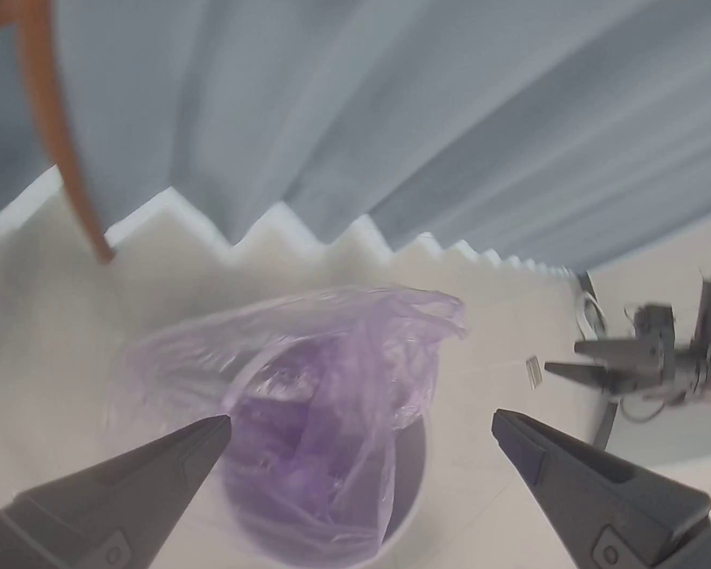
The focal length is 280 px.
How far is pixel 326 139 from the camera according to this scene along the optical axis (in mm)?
356

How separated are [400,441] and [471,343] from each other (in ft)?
1.749

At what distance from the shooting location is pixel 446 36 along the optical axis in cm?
20.7

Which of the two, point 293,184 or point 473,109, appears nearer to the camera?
point 473,109

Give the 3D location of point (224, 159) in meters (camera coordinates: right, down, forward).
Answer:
(-0.157, -0.149, 0.297)

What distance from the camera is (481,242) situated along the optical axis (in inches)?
32.33

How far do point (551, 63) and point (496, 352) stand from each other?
794mm

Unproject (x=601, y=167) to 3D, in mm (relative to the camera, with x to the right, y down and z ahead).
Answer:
(496, -234, 421)

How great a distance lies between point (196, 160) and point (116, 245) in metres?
0.195

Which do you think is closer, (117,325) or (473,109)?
(473,109)

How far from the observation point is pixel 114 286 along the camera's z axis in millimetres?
336

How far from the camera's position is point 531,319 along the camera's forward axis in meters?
1.023

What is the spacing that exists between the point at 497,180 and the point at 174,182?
1.710 ft

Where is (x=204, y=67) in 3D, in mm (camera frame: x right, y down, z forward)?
(-148, -212, 209)

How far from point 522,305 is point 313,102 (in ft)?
3.573

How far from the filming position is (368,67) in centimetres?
25.4

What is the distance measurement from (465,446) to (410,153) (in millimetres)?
674

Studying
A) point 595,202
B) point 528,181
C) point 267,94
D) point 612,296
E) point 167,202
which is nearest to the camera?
point 267,94

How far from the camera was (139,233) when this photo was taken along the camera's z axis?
374 mm

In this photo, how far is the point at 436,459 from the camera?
0.555 m

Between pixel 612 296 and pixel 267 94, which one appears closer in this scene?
pixel 267 94

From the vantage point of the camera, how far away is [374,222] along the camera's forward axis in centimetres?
61.0

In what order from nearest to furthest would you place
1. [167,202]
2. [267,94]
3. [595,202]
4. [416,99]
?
1. [267,94]
2. [416,99]
3. [167,202]
4. [595,202]
